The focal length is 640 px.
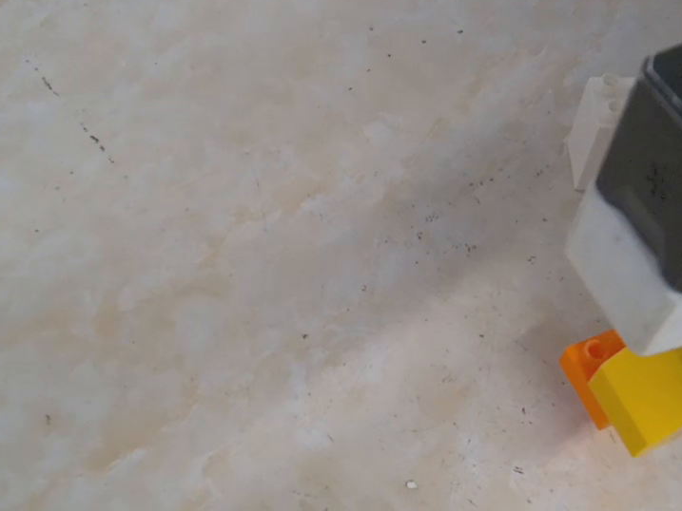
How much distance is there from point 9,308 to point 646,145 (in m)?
0.277

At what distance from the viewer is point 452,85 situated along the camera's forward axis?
367 millimetres

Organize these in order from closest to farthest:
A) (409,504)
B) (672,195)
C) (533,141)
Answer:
1. (672,195)
2. (409,504)
3. (533,141)

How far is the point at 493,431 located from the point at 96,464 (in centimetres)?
16.3

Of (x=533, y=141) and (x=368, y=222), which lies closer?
(x=368, y=222)

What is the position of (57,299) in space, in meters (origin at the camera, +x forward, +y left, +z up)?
(0.296, 0.128, -0.021)

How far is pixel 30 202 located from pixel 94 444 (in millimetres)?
128

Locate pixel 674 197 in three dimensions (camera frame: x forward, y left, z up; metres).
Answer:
(0.100, -0.052, 0.008)

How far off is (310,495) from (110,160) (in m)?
0.195

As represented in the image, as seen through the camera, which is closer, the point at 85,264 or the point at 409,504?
the point at 409,504

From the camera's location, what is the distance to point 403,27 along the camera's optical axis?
0.393 meters

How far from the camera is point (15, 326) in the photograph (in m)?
0.289

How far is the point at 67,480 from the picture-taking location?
0.817 feet

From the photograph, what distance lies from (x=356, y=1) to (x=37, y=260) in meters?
0.228

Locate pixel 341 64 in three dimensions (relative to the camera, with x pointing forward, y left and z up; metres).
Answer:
(0.377, -0.001, 0.095)

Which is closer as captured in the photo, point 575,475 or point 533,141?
point 575,475

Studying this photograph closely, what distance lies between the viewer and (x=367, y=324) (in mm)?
286

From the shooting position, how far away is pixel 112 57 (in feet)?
1.255

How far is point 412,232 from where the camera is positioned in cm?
31.4

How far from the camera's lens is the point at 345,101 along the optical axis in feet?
1.185

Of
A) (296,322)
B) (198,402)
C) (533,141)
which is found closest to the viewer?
(198,402)

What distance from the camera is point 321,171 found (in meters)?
0.335

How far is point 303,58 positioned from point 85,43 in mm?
124
